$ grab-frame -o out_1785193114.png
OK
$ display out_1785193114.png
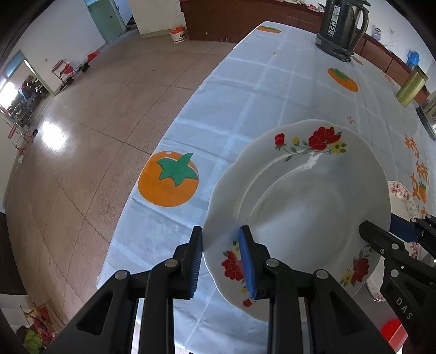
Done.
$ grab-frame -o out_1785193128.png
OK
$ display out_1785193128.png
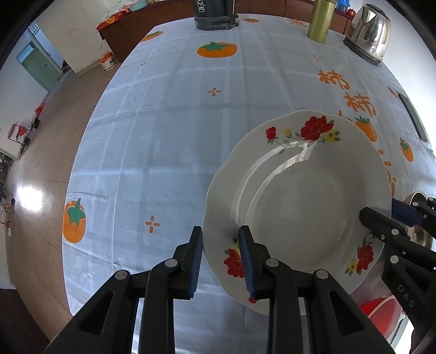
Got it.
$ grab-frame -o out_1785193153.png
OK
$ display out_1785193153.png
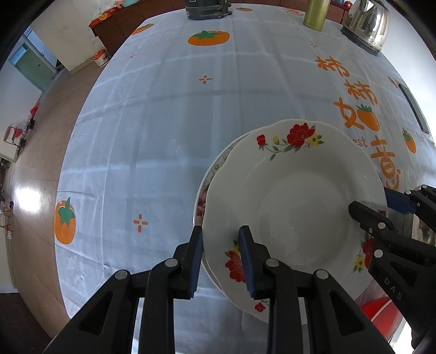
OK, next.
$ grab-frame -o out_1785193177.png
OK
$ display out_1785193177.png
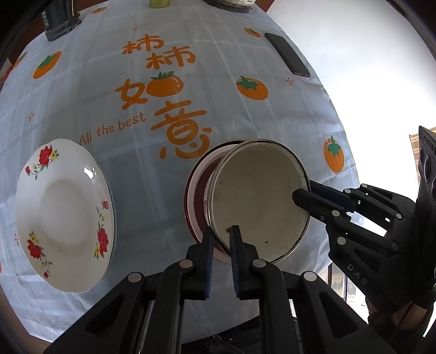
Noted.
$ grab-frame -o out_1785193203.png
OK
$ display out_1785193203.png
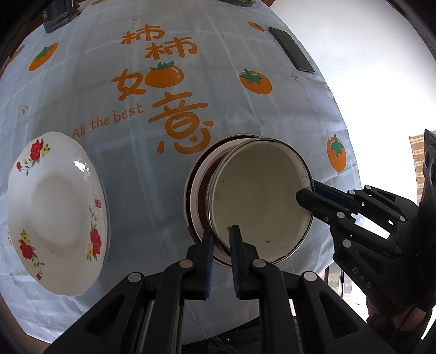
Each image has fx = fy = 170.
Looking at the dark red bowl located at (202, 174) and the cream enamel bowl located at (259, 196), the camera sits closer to the dark red bowl.
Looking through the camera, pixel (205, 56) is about 211 mm away.
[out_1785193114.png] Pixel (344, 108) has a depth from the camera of 233 mm.
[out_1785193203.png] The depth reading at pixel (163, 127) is 185 mm.
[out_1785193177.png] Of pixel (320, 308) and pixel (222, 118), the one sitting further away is pixel (222, 118).
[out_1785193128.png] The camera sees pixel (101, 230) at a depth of 200 mm.
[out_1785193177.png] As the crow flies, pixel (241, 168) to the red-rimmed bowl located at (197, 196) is 52 mm.
